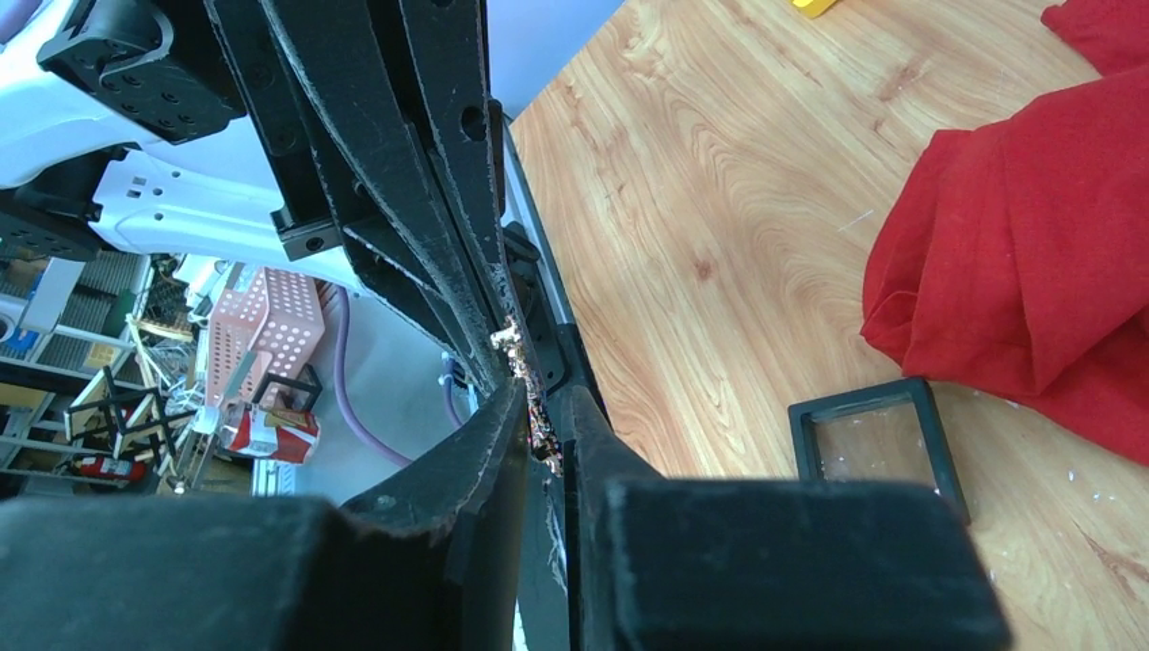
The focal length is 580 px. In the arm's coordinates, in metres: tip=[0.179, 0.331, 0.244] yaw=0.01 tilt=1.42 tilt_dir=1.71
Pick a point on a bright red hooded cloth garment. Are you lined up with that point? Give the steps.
Bright red hooded cloth garment: pixel (1007, 285)
Going straight down, the gripper lands at: (845, 513)
Offset right in the image ≈ 0.101 m
Offset up in the image ≈ 0.081 m
Image right, in the arm's axes = (cos(yaw), sin(yaw)) = (cos(0.01), sin(0.01)) = (1.000, 0.010)
Image up, in the arm's axes = (-sin(yaw), cos(yaw)) = (-0.010, 1.000)
Move = offset right · image right + offset up · image up = 0.101 · (1.000, 0.010) + 0.081 · (-0.010, 1.000) = (0.100, 0.082) m
New position = tip + move = (0.179, 0.331) + (0.100, 0.082) = (0.279, 0.413) m
Distance to move = √(0.100² + 0.082²) = 0.129 m
Lined up (within 0.02 m)? 0.129 ≥ 0.02, so no
